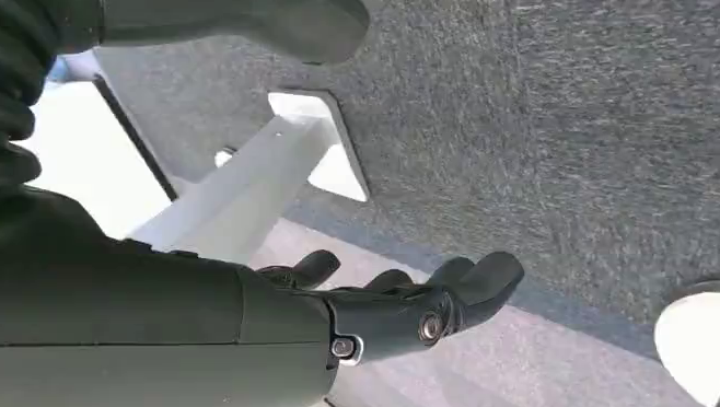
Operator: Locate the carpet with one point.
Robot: (595, 100)
